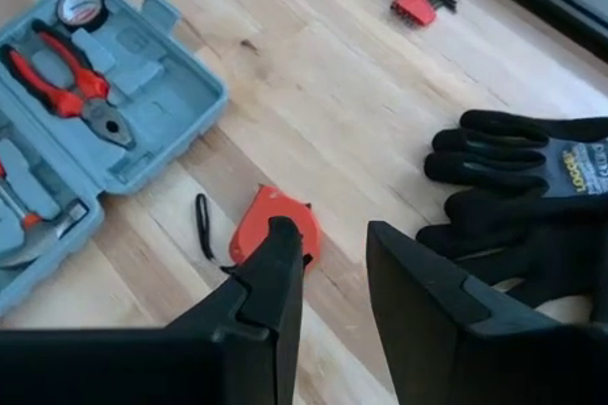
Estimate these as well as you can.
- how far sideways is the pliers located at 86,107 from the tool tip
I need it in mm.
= left: 179
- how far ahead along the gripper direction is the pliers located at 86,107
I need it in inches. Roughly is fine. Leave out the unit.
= 9
